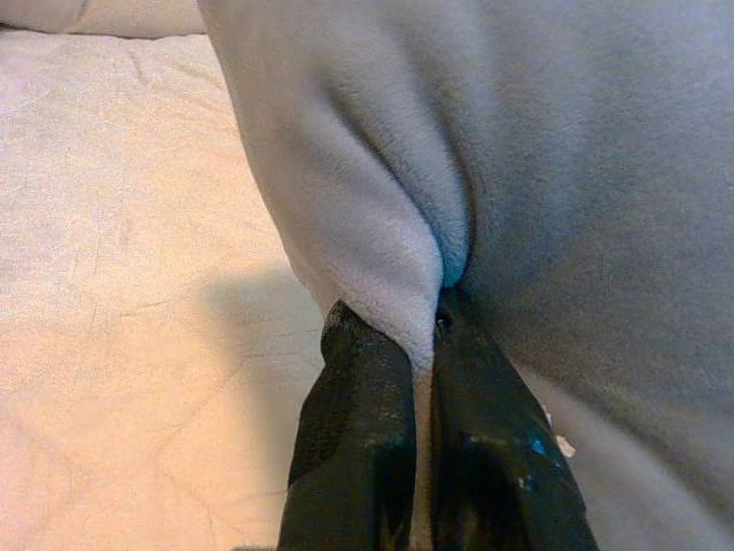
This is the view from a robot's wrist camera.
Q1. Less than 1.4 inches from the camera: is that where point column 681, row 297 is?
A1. Nope

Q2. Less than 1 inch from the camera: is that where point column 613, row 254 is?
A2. Nope

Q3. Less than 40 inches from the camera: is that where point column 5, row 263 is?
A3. Yep

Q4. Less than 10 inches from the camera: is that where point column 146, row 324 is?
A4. Nope

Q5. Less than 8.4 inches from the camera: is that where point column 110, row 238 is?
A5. Nope

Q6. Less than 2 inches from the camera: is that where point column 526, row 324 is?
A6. Nope

